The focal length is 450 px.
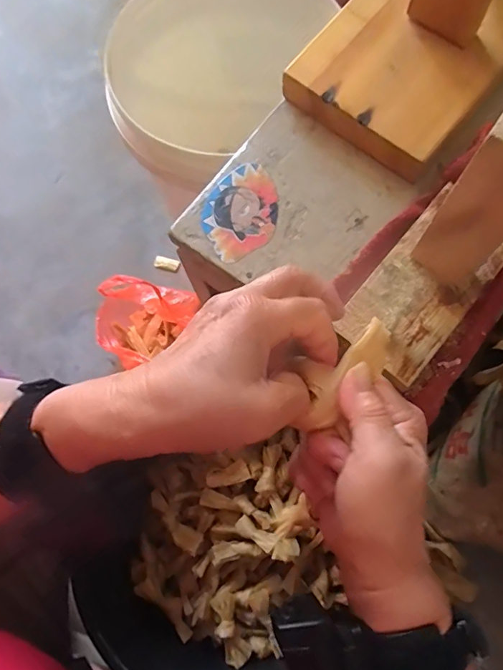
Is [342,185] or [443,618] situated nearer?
[443,618]

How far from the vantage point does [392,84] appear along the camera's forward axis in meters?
0.368

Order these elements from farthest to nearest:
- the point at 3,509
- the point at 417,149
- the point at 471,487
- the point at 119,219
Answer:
the point at 119,219, the point at 471,487, the point at 417,149, the point at 3,509

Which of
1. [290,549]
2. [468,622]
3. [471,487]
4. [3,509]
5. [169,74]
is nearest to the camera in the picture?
[468,622]

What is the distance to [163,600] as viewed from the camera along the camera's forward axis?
1.439 ft

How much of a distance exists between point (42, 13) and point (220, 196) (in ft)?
3.066

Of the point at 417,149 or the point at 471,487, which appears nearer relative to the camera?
the point at 417,149

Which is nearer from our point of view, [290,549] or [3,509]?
[3,509]

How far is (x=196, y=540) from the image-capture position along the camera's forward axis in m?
0.443

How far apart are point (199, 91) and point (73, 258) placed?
1.121ft

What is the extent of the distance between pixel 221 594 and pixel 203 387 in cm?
33.0

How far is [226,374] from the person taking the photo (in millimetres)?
207

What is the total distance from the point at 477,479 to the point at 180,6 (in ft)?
2.251

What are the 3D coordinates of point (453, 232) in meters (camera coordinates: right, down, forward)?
(0.126, -0.062, 0.285)

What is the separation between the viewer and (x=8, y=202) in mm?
870

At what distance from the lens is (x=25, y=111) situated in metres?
0.936

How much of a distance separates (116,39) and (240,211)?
13.78 inches

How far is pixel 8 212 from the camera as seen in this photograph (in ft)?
2.827

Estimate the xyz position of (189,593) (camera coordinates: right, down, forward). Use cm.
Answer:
(-6.4, 26.7, 44.6)

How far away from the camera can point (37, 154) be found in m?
0.898

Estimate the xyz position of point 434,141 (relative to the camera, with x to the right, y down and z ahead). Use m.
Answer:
(0.137, -0.142, 0.349)

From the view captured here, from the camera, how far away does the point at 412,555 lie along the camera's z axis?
0.207 meters

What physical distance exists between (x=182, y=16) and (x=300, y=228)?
412mm
